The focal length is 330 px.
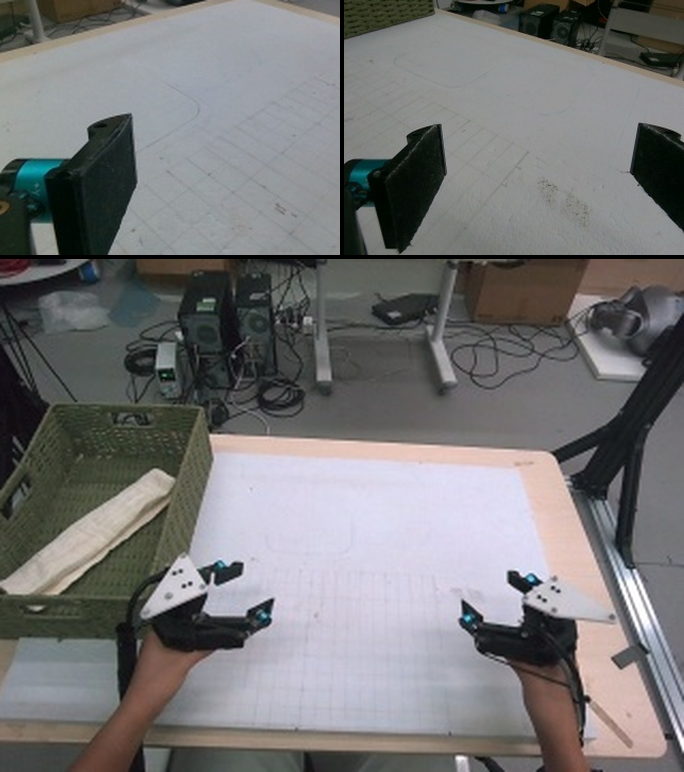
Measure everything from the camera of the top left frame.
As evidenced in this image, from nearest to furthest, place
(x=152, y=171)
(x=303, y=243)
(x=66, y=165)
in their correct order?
1. (x=66, y=165)
2. (x=303, y=243)
3. (x=152, y=171)

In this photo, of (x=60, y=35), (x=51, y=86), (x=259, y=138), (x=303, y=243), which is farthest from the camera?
(x=60, y=35)

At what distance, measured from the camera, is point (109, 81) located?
35.7 centimetres

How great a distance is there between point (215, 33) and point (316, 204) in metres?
0.327

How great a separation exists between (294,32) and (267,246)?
1.284ft

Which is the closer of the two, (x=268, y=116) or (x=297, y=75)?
(x=268, y=116)

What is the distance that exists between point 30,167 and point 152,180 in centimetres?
15.8

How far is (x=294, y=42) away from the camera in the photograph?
44.9 centimetres

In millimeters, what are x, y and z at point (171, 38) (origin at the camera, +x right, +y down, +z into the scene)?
(3, -126, 459)

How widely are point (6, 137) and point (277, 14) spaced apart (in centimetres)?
47.5

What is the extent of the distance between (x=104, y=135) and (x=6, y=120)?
248 mm

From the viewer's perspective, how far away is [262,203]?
217 mm

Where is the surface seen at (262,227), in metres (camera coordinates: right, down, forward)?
(0.059, 0.063, 0.202)

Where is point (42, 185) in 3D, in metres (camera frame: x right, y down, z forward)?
(-0.029, 0.013, 0.081)

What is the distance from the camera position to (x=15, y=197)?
0.238 ft

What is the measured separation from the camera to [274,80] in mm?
357

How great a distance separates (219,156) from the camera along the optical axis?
256mm

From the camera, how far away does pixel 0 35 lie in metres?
2.064

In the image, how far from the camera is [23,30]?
2.135 m

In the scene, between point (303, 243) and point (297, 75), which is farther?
point (297, 75)

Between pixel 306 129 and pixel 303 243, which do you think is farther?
pixel 306 129

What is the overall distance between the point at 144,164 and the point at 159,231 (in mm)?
62

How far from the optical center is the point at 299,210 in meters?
0.210
